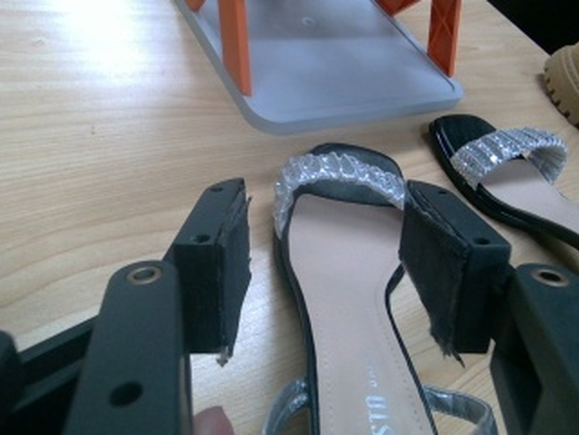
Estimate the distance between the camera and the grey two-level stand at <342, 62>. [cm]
35.8

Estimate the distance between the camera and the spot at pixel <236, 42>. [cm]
27.4

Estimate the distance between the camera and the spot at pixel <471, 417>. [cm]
15.1

